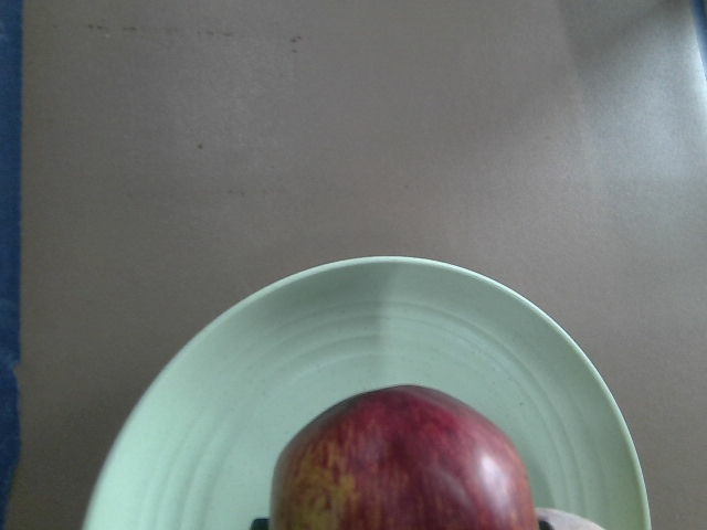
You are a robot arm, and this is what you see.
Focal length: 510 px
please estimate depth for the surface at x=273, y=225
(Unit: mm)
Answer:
230 mm
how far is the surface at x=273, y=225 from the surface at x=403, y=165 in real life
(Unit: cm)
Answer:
7.3 cm
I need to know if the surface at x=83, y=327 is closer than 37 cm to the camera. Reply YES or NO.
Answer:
YES
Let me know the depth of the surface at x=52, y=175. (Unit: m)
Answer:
0.208 m
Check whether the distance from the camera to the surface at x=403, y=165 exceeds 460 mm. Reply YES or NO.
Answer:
NO
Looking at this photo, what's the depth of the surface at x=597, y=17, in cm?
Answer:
31.3 cm
